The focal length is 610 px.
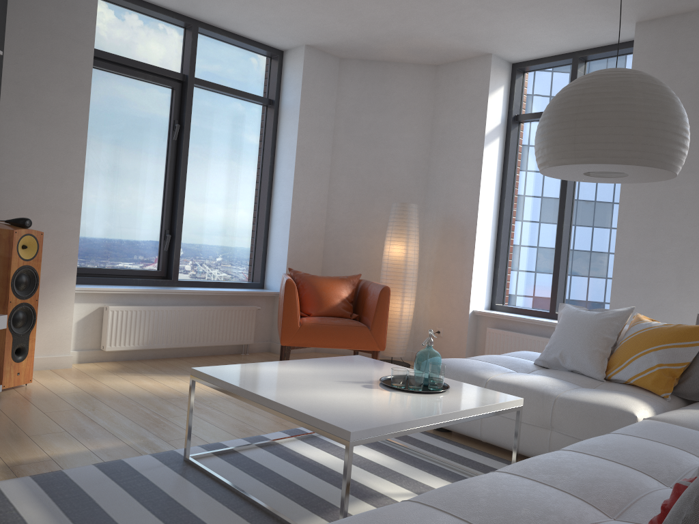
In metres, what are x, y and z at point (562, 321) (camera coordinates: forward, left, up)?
(3.84, -1.35, -0.38)

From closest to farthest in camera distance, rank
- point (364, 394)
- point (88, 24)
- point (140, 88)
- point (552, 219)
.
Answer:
point (364, 394) → point (88, 24) → point (140, 88) → point (552, 219)

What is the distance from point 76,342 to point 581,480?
4055 mm

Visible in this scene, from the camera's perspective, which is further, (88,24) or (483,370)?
(88,24)

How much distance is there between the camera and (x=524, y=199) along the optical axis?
230 inches

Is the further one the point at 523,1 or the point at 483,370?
the point at 523,1

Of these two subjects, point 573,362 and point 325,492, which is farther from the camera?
point 573,362

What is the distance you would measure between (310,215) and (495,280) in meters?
1.92

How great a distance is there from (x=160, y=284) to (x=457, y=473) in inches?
132

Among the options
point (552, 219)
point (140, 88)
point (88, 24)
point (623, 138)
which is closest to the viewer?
point (623, 138)

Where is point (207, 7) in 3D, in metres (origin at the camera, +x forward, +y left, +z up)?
(5.11, 1.20, 2.15)

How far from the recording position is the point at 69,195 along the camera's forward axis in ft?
14.6

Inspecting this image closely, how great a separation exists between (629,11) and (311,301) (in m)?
3.32

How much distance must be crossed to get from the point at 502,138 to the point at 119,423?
4.26m

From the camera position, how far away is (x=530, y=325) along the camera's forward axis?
17.6 feet

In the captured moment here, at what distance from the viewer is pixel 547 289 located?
5603 mm

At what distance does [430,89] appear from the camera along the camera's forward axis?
6.11 meters

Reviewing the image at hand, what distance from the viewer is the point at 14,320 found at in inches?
148

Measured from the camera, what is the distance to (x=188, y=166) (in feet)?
18.3

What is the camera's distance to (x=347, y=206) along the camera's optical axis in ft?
20.2

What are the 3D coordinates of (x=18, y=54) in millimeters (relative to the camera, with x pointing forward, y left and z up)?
(4162, 2274, 1429)

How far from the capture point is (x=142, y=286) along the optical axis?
203 inches

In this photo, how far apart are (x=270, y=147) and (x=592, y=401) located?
4.10m
